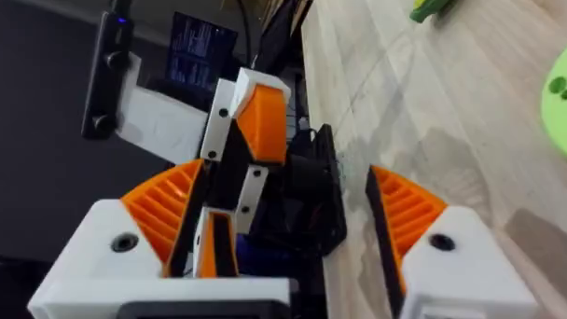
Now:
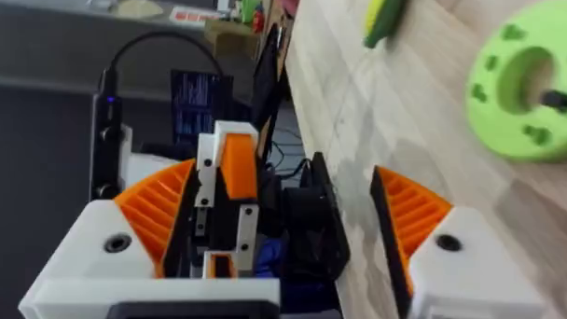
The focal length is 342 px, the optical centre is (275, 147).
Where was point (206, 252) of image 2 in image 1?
[204, 207]
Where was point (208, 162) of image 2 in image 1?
[224, 112]
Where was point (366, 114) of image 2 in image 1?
[393, 94]
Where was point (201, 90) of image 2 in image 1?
[203, 39]
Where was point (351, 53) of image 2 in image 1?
[387, 26]
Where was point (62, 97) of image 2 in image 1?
[53, 20]
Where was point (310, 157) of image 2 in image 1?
[315, 128]
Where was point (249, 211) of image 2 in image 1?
[257, 173]
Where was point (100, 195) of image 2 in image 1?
[95, 125]
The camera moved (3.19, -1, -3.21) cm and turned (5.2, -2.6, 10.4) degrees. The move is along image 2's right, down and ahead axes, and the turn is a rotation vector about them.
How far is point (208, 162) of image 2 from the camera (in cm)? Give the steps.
In image 1: (224, 112)
Lens distortion: small
Corrected for the turn = (224, 112) rotated by (-5.2, 2.6, -10.4) degrees = (237, 151)
Parallax in x = 237 - 208 = 29 px
Pixels from centre = 237 - 275 = -38 px
Depth = (focal length * move right - pixels from centre * move ahead) / parallax = (342 * 3.19 - (-38) * (-3.21)) / 29 = (1090.98 - 121.98) / 29 = 969 / 29 = 33.4 cm
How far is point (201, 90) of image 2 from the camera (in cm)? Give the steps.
In image 1: (203, 39)
Lens distortion: small
Corrected for the turn = (203, 39) rotated by (-5.2, 2.6, -10.4) degrees = (205, 86)
Parallax in x = 205 - 201 = 4 px, too small to triangulate
Estimated depth ≈ 217.3 cm
